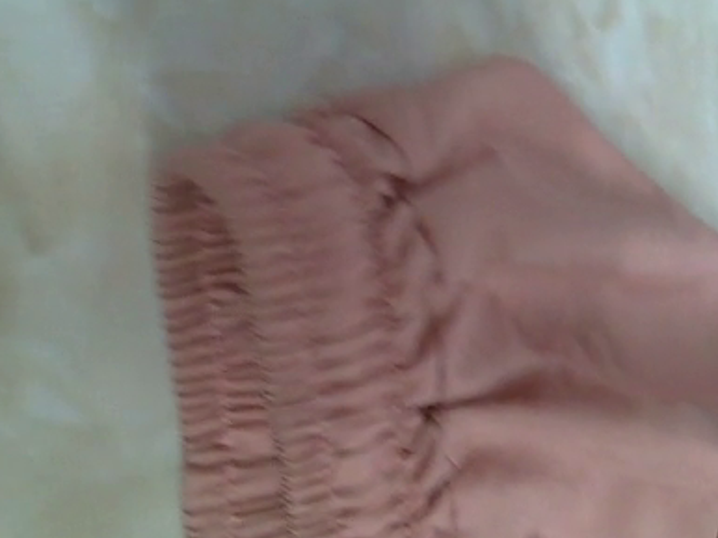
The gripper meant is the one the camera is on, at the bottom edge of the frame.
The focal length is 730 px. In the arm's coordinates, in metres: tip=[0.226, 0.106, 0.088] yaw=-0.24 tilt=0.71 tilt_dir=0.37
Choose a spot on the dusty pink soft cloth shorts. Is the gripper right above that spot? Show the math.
Dusty pink soft cloth shorts: at (585, 395)
Spot straight below the gripper: (146, 391)
Offset right in the picture ≈ 0.100 m
Offset up in the picture ≈ -0.009 m
Picture right, in the arm's axes = (cos(yaw), sin(yaw)) = (cos(-0.24), sin(-0.24)) = (0.971, -0.238)
Picture up, in the arm's axes = (-sin(yaw), cos(yaw)) = (0.238, 0.971)
Move = offset right × picture right + offset up × picture up = 0.100 × (0.971, -0.238) + (-0.009) × (0.238, 0.971) = (0.095, -0.033) m
New position = tip + move = (0.226, 0.106) + (0.095, -0.033) = (0.321, 0.073) m
Distance to move = √(0.095² + (-0.033)²) = 0.101 m
Lined up (within 0.02 m)? 0.101 ≥ 0.02, so no
